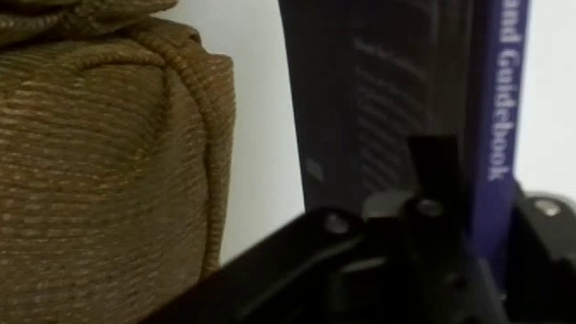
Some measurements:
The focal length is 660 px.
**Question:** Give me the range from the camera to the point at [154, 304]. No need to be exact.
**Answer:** I'd say 10 in.

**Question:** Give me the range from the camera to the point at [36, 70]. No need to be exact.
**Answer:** I'd say 9 in.

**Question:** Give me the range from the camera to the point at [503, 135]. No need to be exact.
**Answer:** I'd say 4 in.

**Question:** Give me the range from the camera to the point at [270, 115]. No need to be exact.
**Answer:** I'd say 16 in.

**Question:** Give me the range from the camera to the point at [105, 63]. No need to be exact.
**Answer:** I'd say 10 in.

